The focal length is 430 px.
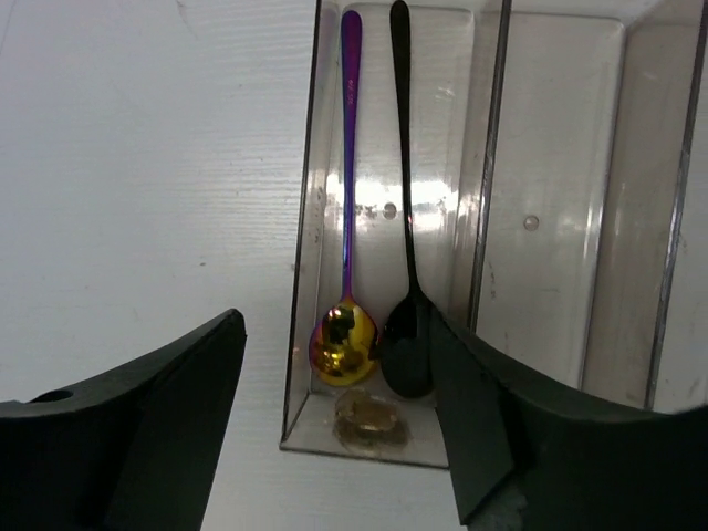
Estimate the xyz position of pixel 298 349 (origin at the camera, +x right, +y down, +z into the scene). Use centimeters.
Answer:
(-3.3, 4.5, 25.5)

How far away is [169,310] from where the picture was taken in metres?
0.263

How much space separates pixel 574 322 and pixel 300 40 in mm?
223

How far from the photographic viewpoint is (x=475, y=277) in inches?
9.68

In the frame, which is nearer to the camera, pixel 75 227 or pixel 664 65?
pixel 664 65

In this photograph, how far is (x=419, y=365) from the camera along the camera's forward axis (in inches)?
9.19

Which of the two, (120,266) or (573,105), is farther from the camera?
(120,266)

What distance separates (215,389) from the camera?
11.6 centimetres

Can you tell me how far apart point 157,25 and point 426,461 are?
28.0 cm

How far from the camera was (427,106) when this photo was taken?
0.789ft

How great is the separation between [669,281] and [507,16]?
0.563 ft

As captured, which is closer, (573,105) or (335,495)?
(573,105)

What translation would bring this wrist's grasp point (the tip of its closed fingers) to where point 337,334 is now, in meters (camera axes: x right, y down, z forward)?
(-0.003, 0.018, 0.093)

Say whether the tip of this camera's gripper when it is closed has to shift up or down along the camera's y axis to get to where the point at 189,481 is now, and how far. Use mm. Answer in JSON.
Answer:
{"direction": "down", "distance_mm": 32}

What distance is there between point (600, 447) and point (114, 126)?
0.289 metres

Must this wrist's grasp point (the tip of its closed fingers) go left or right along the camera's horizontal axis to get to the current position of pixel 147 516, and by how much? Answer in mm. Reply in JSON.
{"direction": "left", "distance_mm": 33}

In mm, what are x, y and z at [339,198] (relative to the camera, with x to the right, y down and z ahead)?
(-9, -42, 250)

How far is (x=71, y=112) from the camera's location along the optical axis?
257 millimetres

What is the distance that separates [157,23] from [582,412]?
0.289m

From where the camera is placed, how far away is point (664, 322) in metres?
0.239

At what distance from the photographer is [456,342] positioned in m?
0.112

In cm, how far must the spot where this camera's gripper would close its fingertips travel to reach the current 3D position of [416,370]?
10.0

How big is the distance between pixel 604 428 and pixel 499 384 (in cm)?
3.8

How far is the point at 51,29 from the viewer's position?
0.254 m

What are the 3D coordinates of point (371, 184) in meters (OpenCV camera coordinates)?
(0.010, -0.050, 0.247)
